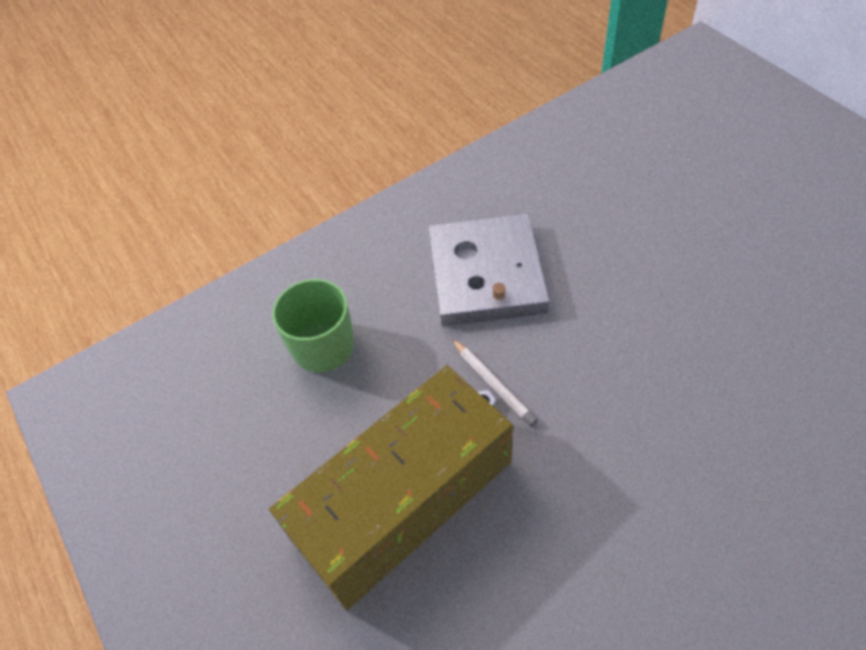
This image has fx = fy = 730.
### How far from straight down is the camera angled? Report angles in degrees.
35

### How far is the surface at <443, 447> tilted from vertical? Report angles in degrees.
90

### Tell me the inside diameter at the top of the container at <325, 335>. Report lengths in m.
0.064

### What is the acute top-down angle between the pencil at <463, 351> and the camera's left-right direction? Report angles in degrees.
52

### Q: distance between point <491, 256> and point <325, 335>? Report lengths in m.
0.195

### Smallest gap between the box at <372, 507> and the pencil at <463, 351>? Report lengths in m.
0.034

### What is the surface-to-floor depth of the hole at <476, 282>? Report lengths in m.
0.015

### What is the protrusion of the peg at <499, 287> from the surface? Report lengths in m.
0.011

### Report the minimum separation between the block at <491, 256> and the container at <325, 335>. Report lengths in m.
0.085

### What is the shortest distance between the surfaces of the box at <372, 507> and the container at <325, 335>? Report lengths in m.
0.102

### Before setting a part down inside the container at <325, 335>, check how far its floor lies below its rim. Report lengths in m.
0.060

